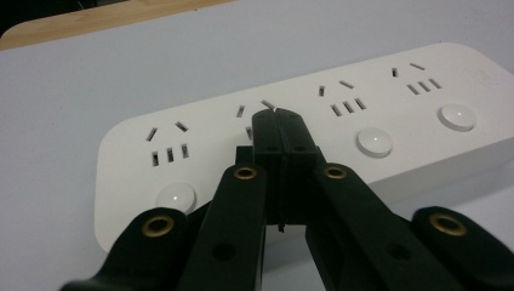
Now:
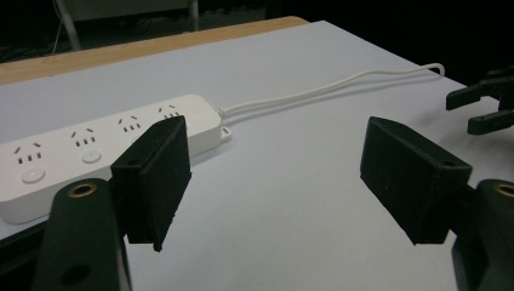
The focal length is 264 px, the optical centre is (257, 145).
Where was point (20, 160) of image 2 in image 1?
[155, 158]
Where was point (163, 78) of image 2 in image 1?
[352, 15]
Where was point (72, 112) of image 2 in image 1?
[223, 64]
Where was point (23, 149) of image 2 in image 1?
[161, 134]
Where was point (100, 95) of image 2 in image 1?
[260, 39]
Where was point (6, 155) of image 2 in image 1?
[135, 144]
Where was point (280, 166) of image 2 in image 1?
out of view
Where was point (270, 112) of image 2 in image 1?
out of view
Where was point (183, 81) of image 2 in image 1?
[388, 22]
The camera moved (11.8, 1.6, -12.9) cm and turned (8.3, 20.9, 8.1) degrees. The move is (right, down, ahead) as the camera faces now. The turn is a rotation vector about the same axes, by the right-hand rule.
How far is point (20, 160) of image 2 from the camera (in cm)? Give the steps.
Same point in image 1: (155, 158)
Lens distortion: small
Without the rotation = (155, 158) rotated by (-8.3, -20.9, -8.1) degrees = (22, 232)
Shift in y = 232 - 160 = 72 px
Pixels from centre = 232 - 145 = 87 px
Depth = (focal length × move down - pixels from centre × move ahead) / shift = (264 × 1.6 - 87 × (-12.9)) / 72 = (422.4 - (-1122.3)) / 72 = 1544.7 / 72 = 21.5 cm
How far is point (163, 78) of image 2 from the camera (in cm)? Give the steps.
Same point in image 1: (352, 15)
Lens distortion: small
Without the rotation = (352, 15) rotated by (-8.3, -20.9, -8.1) degrees = (235, 60)
Shift in x = 235 - 163 = 72 px
Pixels from centre = 235 - 257 = -22 px
Depth = (focal length × move right - pixels from centre × move ahead) / shift = (264 × 11.8 - (-22) × (-12.9)) / 72 = (3115.2 - 283.8) / 72 = 2831.4 / 72 = 39.3 cm
